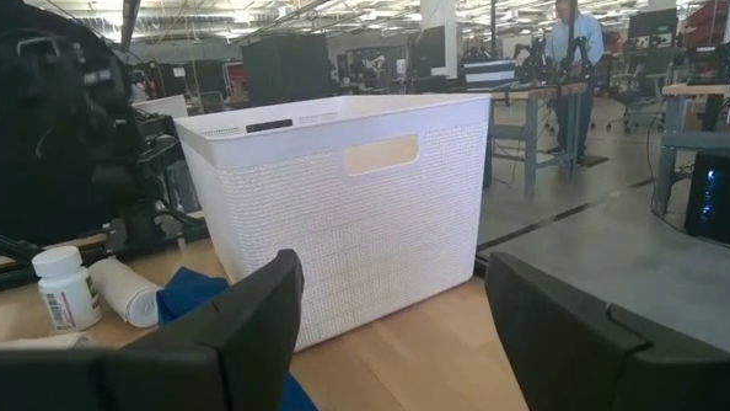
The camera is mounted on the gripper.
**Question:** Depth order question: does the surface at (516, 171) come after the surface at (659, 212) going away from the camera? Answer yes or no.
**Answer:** Yes

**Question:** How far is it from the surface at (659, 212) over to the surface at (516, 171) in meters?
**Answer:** 1.10

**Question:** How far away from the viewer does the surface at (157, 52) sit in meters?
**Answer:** 4.31

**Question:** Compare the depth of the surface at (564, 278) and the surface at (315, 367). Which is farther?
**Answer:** surface at (564, 278)

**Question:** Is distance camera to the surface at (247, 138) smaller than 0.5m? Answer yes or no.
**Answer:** Yes

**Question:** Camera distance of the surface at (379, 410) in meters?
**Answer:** 0.30

